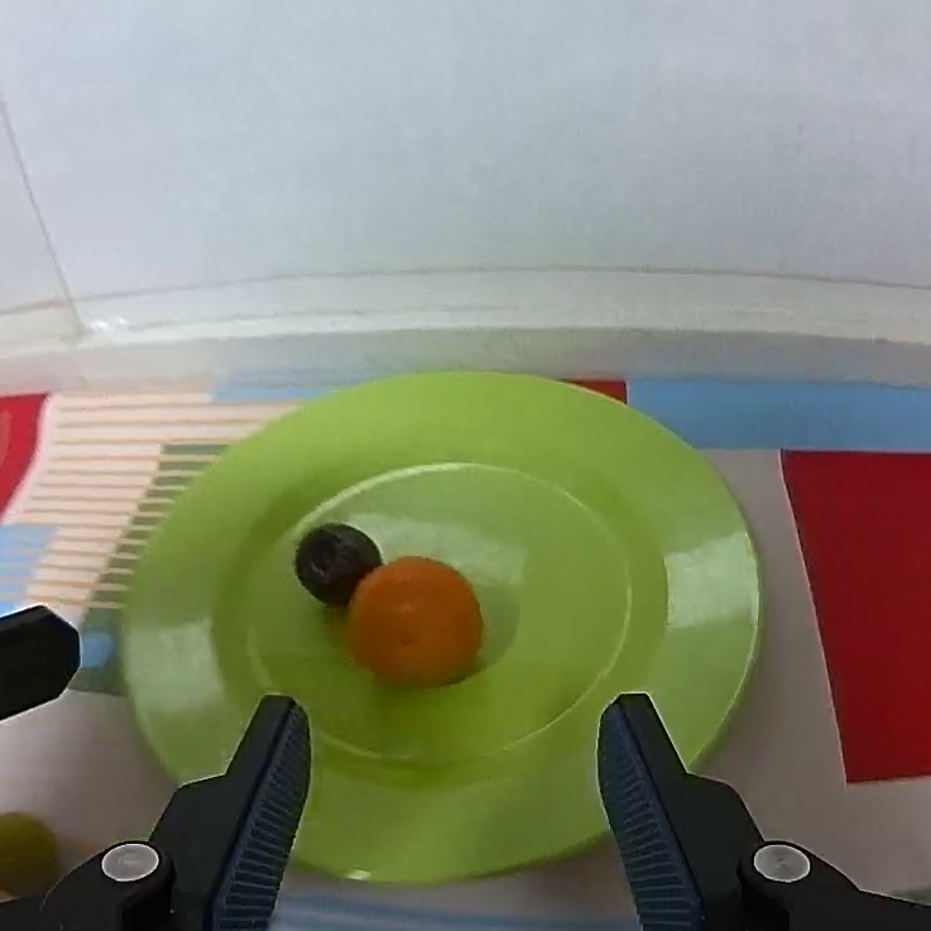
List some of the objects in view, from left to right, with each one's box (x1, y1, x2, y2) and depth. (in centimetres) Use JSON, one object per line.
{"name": "green plate", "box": [120, 373, 760, 883], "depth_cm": 26.9}
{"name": "dark round fruit", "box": [294, 524, 383, 608], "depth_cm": 24.9}
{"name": "orange fruit", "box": [345, 557, 483, 687], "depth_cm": 22.4}

